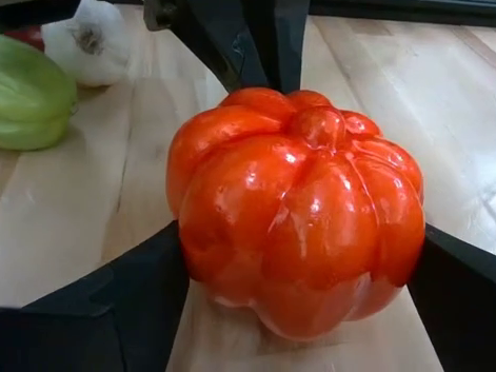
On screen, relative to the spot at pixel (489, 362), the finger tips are higher.
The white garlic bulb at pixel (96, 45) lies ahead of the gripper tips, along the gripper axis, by 3.6 inches.
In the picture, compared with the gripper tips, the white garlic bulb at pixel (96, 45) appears higher.
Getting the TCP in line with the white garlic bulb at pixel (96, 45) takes 4.0 inches left and 2.3 inches up.
